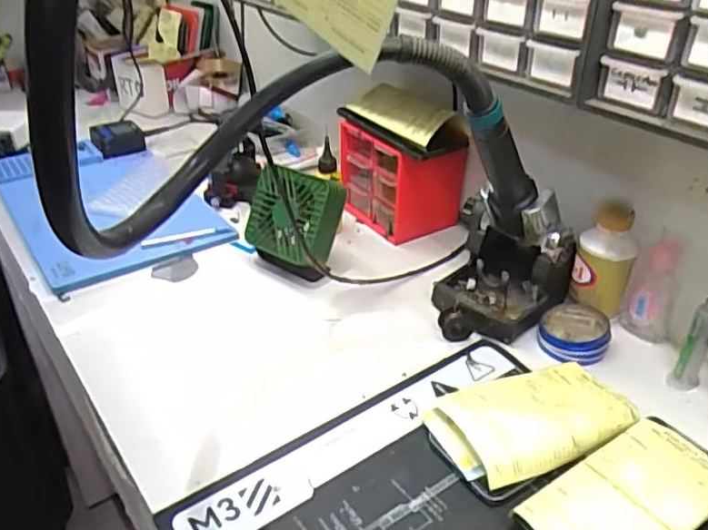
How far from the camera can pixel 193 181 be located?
1.362 ft

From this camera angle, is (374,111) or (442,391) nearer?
(442,391)

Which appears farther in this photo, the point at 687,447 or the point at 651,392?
the point at 651,392

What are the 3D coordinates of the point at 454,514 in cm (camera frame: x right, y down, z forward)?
(7.1, 17.6, 44.9)

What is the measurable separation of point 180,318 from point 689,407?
503 millimetres

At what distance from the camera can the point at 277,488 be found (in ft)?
1.504

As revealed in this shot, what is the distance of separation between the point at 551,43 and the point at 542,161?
0.183 m

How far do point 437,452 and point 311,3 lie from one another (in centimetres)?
33.4

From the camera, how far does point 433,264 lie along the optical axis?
2.300 feet

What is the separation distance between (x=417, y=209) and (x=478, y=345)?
201mm

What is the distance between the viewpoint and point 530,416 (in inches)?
19.45

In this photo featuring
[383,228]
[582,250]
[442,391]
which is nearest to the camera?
[442,391]

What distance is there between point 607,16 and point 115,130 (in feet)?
2.199

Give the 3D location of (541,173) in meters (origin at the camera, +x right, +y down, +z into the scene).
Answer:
(0.191, -0.093, 0.653)

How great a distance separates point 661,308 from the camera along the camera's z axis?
598mm

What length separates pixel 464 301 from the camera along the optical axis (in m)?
0.618

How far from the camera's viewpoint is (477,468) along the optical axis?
1.525ft

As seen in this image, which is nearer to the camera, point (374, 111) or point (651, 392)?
point (651, 392)

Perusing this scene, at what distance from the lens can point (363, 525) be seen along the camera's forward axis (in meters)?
0.439

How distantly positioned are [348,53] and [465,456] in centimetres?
30.0

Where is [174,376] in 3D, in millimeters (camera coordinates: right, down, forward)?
(-207, 129, 727)

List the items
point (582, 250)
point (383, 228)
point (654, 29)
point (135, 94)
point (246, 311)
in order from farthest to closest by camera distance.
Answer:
point (135, 94) → point (383, 228) → point (246, 311) → point (582, 250) → point (654, 29)

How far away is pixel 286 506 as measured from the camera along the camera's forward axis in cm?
45.2
